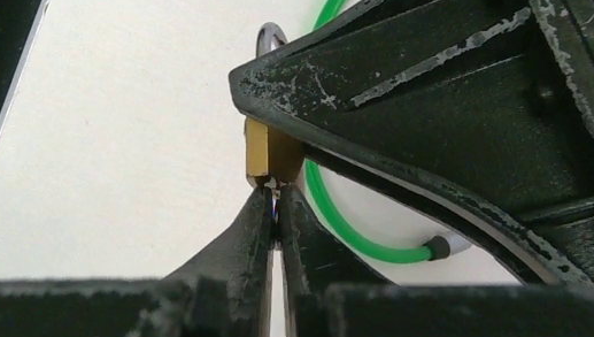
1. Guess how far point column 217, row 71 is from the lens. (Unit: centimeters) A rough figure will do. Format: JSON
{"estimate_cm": 31}
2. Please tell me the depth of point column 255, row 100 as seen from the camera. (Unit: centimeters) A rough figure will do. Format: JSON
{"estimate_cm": 13}
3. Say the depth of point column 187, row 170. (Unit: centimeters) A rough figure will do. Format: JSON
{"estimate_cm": 31}
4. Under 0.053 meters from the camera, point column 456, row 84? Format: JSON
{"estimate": false}
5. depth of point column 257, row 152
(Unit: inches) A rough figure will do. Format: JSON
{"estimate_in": 5}
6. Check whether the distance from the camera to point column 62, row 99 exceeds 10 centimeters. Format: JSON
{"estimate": true}
